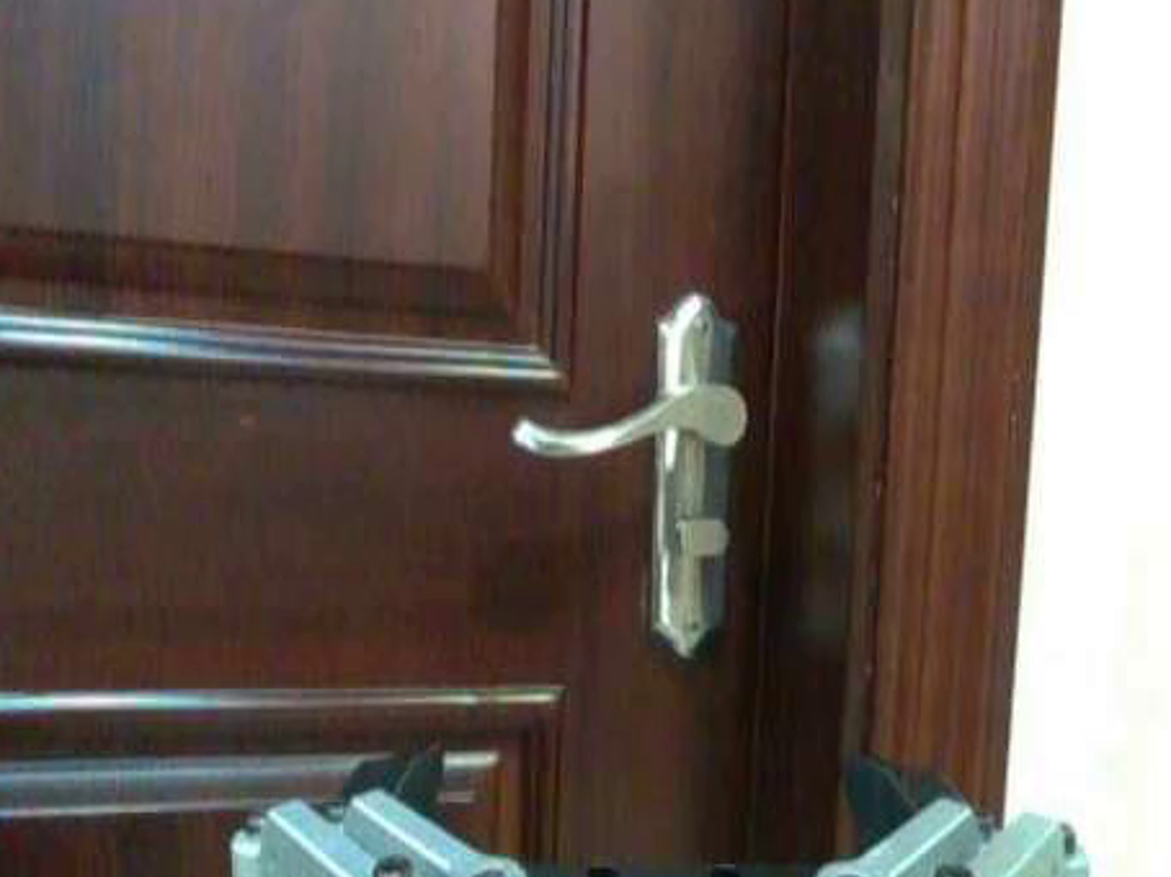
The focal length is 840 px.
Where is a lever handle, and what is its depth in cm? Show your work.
Location: (708, 411)
Edge pixels: (513, 431), (747, 412)
Size in the image = √((747 − 513)² + (431 − 412)²) = 235 px
True size ≈ 11.3 cm
Distance from the camera = focal length × true size ÷ size in the image = 840 × 11.3 ÷ 235 = 40.4 cm
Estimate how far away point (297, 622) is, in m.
0.408
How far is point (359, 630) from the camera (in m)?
0.415
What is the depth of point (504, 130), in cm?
41.7
